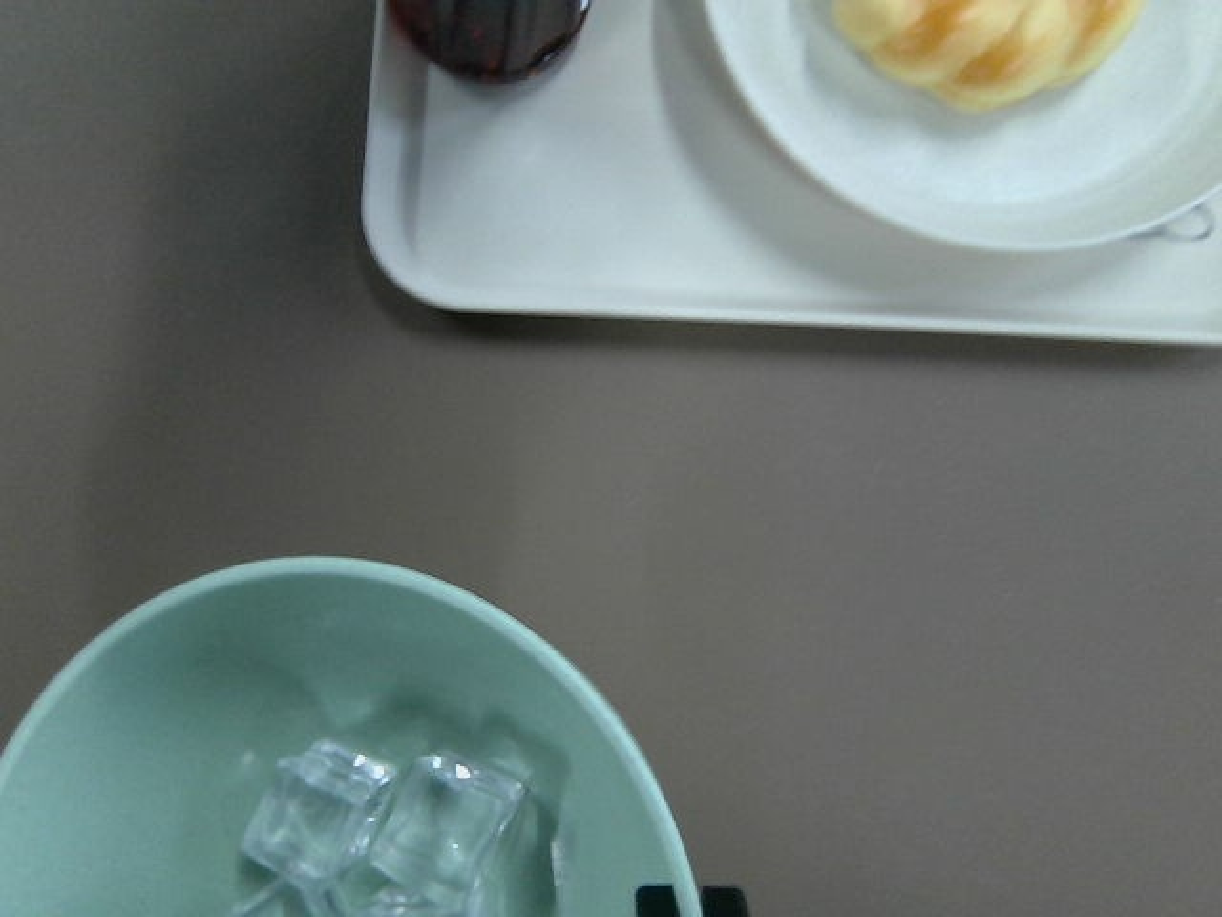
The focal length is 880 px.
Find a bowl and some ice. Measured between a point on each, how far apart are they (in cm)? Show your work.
Bowl: pixel (138, 765), depth ≈ 17.0 cm
Ice: pixel (312, 826), depth ≈ 18.5 cm
Gap across the image ≈ 3.4 cm
Depth gap = 18.5 - 17.0 = 1.5 cm
Straight-line distance = √(gap across the image² + depth gap²) = √(3.4² + 1.5²) = 3.7 cm
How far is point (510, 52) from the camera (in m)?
0.269
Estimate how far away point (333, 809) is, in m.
0.185
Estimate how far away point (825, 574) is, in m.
0.274
